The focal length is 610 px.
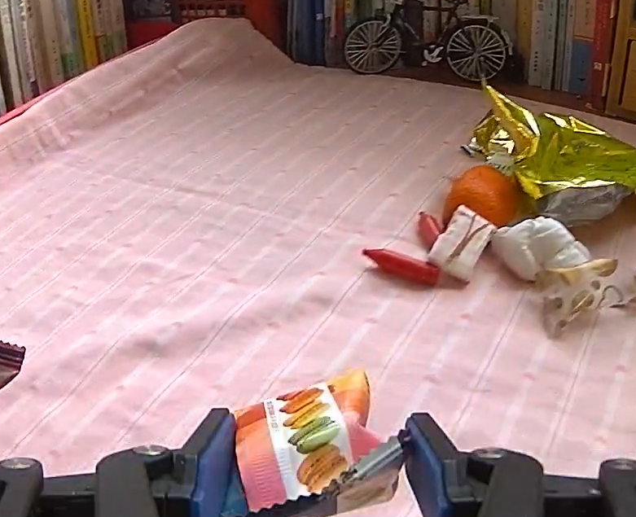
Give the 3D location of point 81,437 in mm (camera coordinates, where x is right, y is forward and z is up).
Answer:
(-113, 264, -84)

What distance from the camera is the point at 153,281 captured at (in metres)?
0.354

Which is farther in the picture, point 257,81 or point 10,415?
point 257,81

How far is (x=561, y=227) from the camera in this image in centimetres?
32.4

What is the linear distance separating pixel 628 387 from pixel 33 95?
651 millimetres

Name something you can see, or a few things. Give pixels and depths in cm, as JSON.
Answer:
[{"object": "white wrapper", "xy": [460, 243], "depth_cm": 33.4}, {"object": "crumpled tissue", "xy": [541, 245], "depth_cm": 32.2}, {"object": "model bicycle", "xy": [427, 35], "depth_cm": 60.5}, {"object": "gold foil bag", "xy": [579, 159], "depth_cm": 37.8}, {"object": "patterned wrapper", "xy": [585, 293], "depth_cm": 29.4}]

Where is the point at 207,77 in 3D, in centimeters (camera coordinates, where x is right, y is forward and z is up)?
(-11.7, 61.6, 19.1)

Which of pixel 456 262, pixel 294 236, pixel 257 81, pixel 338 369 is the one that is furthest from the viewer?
pixel 257 81

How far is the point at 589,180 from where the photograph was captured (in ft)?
1.142

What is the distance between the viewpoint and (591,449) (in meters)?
0.241

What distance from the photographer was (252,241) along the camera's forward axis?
0.381 meters

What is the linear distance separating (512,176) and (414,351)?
0.147m

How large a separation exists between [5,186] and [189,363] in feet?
0.928

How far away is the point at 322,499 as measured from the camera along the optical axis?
0.124 m

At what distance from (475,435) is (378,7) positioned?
0.496 metres

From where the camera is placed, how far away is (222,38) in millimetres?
631

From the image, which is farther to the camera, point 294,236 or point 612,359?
point 294,236

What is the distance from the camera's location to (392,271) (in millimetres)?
342
